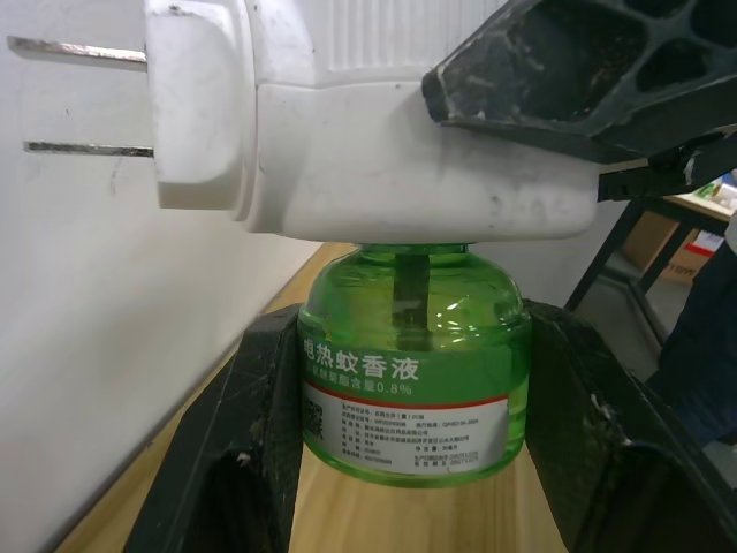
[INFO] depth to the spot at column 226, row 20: 57 millimeters
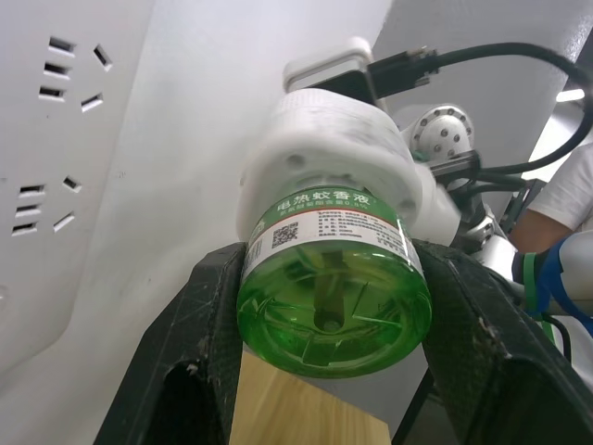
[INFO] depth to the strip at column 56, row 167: 124 millimeters
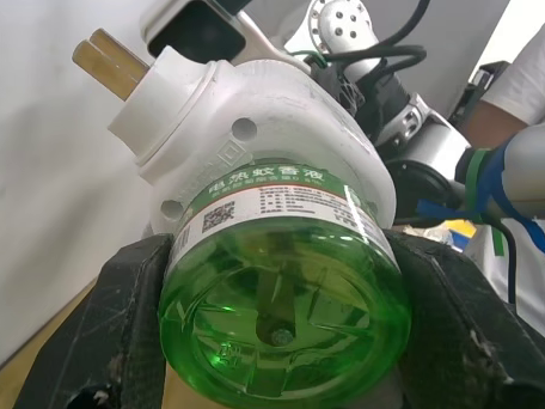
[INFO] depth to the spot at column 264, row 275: 78 millimeters
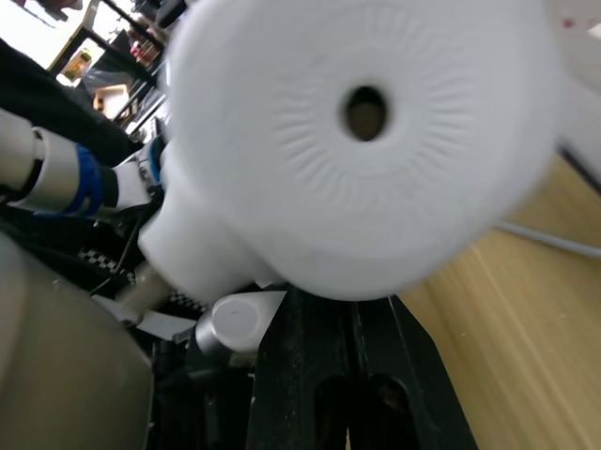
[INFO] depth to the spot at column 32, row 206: 282 millimeters
